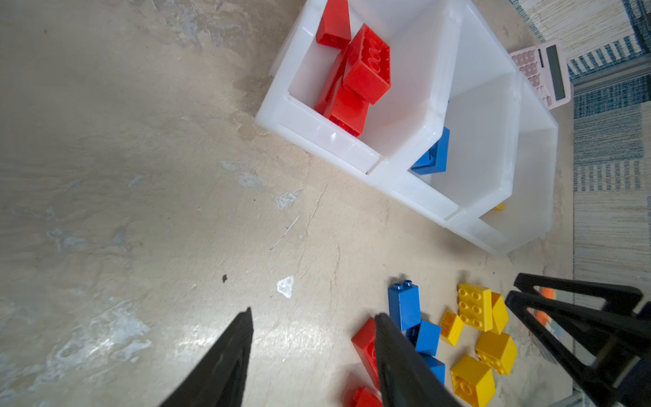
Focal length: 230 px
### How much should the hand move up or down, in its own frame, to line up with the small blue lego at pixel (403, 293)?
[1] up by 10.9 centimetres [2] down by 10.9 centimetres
2

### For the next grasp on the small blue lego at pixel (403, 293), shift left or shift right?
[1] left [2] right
2

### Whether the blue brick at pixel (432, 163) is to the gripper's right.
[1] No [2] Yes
2

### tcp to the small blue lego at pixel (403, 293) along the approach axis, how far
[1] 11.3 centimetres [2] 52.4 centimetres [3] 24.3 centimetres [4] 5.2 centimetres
1

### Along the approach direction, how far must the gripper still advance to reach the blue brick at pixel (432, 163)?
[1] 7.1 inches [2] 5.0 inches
1

